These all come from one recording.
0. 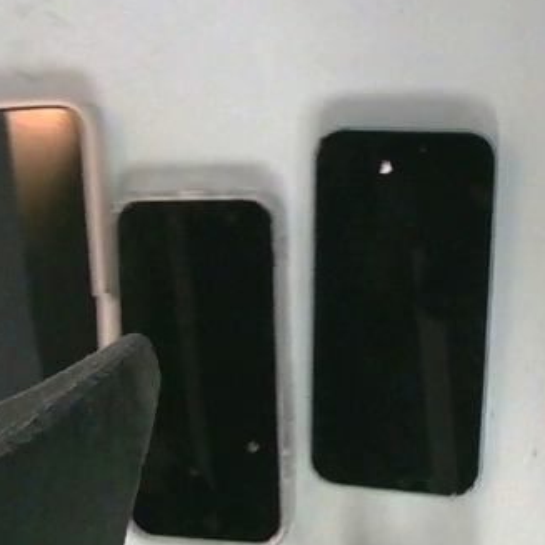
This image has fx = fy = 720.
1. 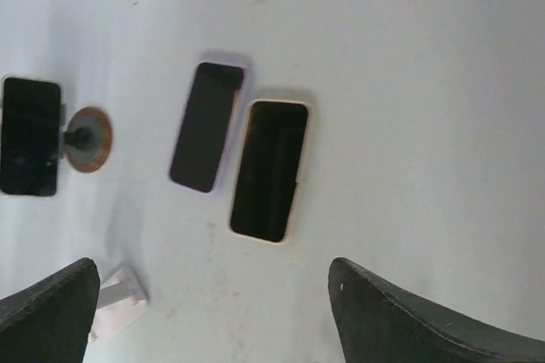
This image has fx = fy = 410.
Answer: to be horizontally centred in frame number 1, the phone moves right.
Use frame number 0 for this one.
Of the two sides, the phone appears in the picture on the right.
